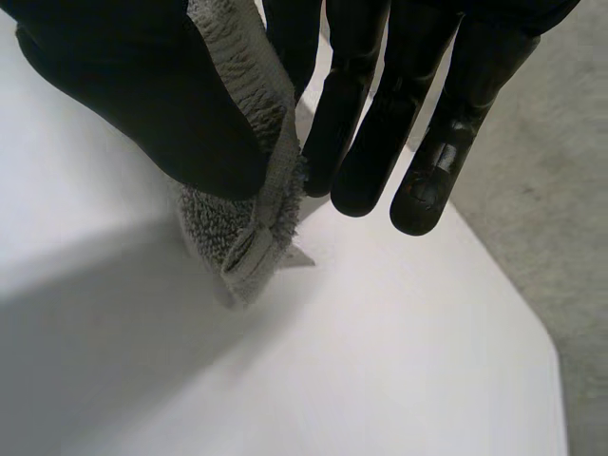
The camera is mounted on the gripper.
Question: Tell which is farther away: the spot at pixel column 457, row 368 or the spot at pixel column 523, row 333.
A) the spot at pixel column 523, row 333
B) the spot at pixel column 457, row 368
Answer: A

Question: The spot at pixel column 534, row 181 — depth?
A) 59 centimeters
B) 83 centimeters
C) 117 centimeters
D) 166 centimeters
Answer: A

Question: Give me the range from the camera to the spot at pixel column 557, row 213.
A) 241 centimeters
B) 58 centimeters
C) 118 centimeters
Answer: B

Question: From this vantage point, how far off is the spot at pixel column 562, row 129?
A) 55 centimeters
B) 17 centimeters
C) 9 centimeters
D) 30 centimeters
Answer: A

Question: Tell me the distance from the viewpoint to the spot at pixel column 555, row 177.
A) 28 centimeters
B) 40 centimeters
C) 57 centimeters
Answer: C

